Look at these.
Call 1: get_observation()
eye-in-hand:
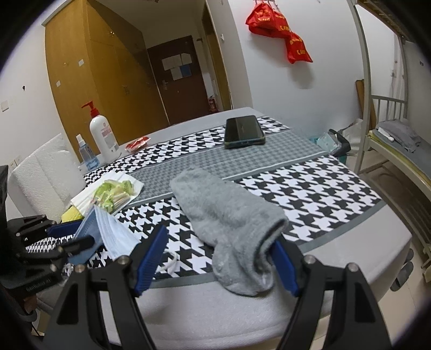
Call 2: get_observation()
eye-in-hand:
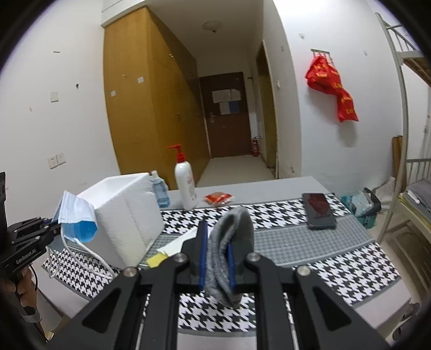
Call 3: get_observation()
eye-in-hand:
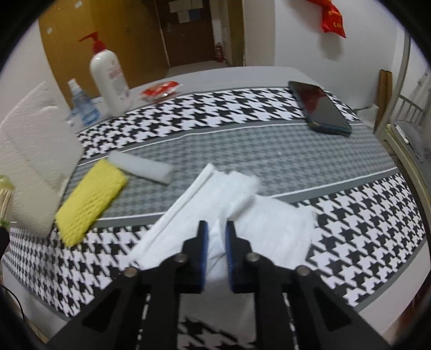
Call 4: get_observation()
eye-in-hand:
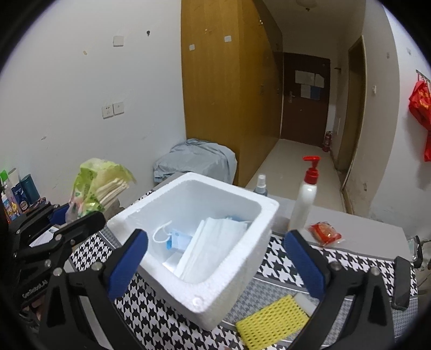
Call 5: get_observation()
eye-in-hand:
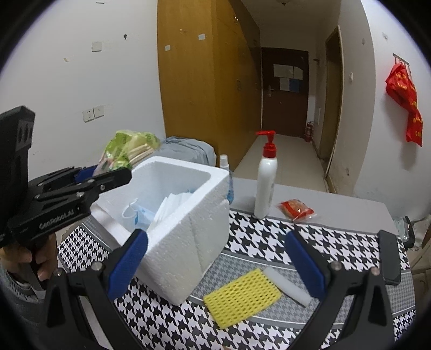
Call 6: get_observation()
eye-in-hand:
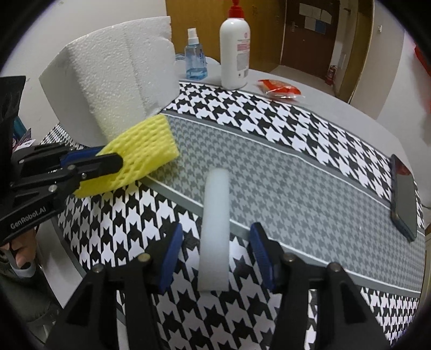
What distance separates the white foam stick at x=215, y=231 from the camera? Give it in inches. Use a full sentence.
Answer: The camera depth at the white foam stick at x=215, y=231 is 4.9 inches.
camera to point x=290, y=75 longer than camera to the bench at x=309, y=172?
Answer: yep
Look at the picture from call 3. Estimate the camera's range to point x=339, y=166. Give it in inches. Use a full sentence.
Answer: Point x=339, y=166 sits 6.1 inches from the camera.
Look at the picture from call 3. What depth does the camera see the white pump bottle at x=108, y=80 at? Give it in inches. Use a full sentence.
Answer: The white pump bottle at x=108, y=80 sits 8.3 inches from the camera.
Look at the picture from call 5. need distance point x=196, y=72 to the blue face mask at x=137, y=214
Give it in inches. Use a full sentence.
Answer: The Euclidean distance from point x=196, y=72 to the blue face mask at x=137, y=214 measures 53.7 inches.
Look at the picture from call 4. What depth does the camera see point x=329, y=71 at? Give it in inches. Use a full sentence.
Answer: The camera's distance to point x=329, y=71 comes out to 87.4 inches.
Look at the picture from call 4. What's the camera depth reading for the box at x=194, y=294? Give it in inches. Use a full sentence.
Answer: The image puts the box at x=194, y=294 at a depth of 4.6 inches.
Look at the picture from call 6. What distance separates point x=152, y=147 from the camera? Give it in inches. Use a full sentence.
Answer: As far as I can tell, point x=152, y=147 is 5.4 inches from the camera.
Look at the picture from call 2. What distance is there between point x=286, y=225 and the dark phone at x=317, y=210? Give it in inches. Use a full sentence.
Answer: Point x=286, y=225 and the dark phone at x=317, y=210 sit about 4.1 inches from each other.
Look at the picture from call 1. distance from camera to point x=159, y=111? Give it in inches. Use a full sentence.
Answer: The estimated depth of point x=159, y=111 from the camera is 121.3 inches.
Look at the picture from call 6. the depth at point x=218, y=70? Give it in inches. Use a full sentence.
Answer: The z-distance from the camera to point x=218, y=70 is 14.4 inches.
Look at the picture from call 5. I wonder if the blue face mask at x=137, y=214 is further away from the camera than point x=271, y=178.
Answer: nope
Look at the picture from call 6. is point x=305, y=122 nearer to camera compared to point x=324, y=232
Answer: nope
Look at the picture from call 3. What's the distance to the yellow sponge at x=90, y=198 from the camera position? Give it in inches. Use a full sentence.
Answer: The camera sees the yellow sponge at x=90, y=198 at a depth of 5.8 inches.
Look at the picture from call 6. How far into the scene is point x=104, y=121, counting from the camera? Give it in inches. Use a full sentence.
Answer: Measured from the camera, point x=104, y=121 is 5.9 inches away.
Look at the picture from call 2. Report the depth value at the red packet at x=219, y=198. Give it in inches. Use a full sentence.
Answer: The z-distance from the camera to the red packet at x=219, y=198 is 19.6 inches.
